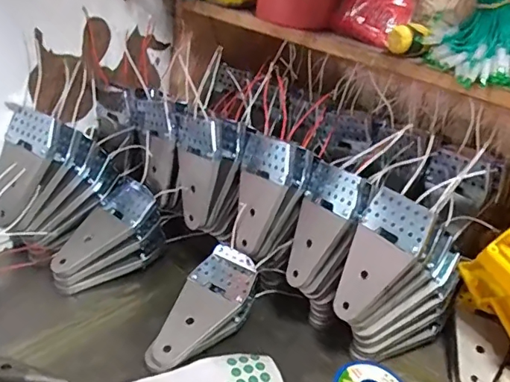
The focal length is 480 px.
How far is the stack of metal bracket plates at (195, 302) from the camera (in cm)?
51.7
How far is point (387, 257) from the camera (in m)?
0.47
